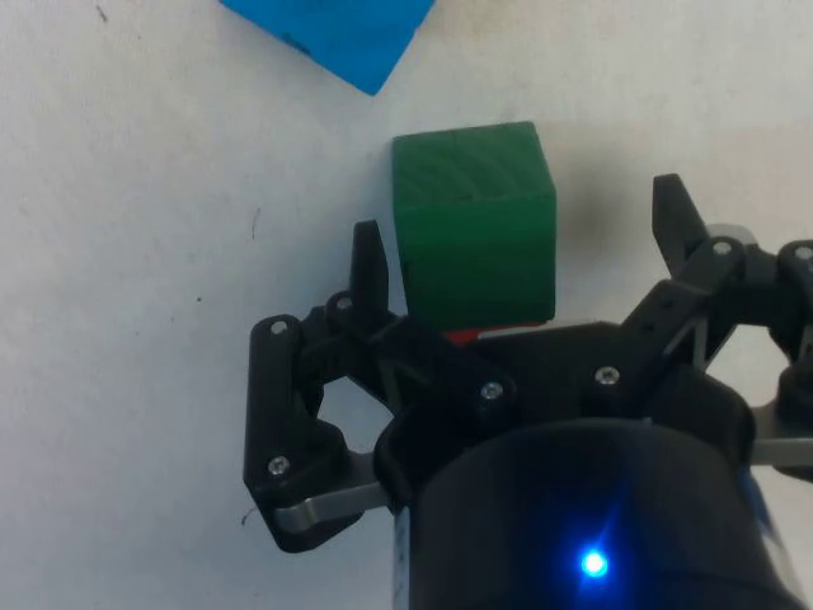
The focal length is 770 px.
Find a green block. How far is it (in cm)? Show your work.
Pixel: (475, 193)
Endpoints: (398, 235), (555, 220)
Apparent size = √((555 − 398)² + (235 − 220)²) = 158 px
Real size ≈ 4.5 cm
Distance = focal length × real size ÷ apparent size = 770 × 4.5 ÷ 158 = 21.9 cm
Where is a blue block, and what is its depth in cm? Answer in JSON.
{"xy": [357, 38], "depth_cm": 19.4}
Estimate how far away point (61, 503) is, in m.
0.380
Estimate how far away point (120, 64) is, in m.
0.246
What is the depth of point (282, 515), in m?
0.150
